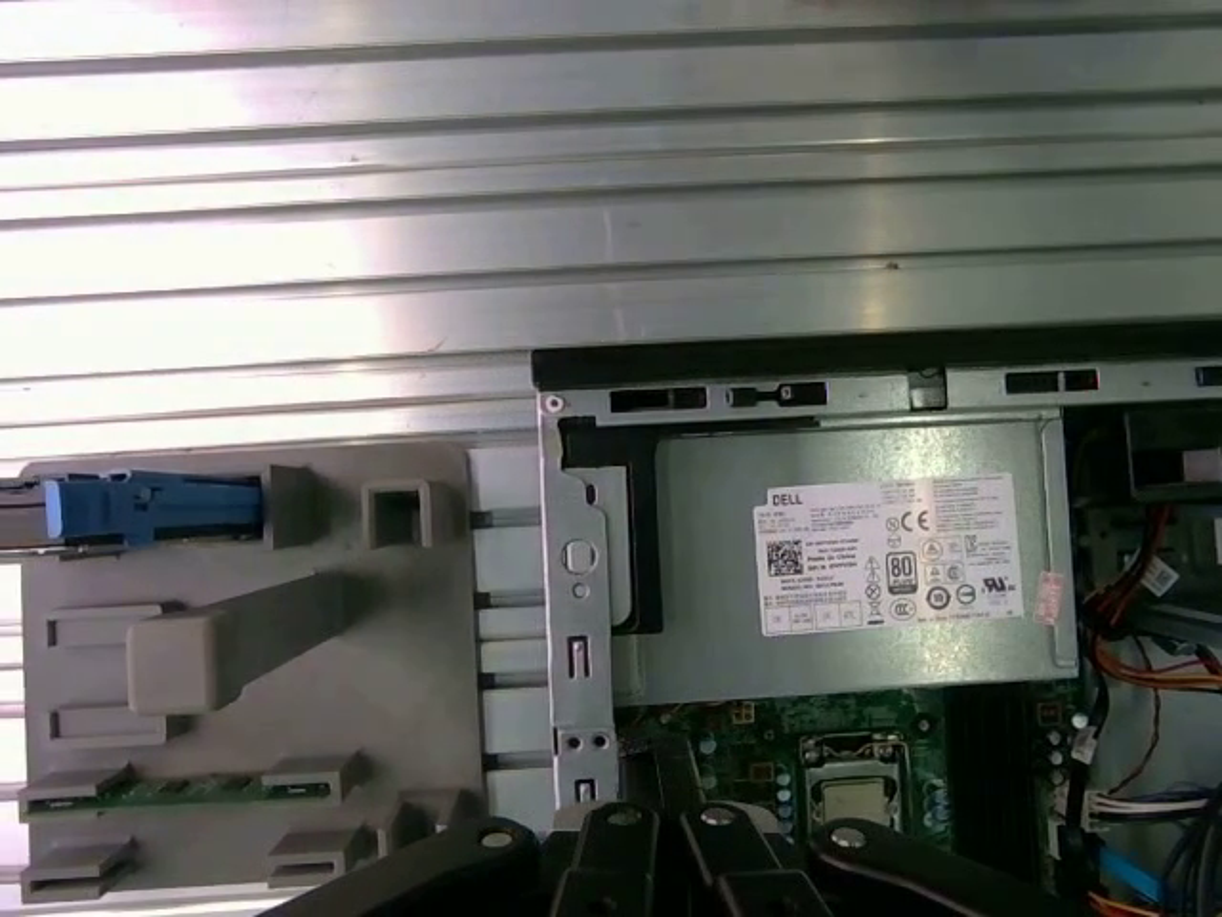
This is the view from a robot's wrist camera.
Input: What depth does the camera see the white rectangular sticker at (888, 553) at? Answer in a sentence.
Output: The white rectangular sticker at (888, 553) is at a depth of 0.218 m.
Input: real length of the white rectangular sticker at (888, 553)? Answer in a sentence.
Output: The longest measurement of the white rectangular sticker at (888, 553) is around 0.076 m.
Input: Looking at the white rectangular sticker at (888, 553), how wide is it? Answer in a sentence.
Output: The span of the white rectangular sticker at (888, 553) from edge to edge is 0.041 m.
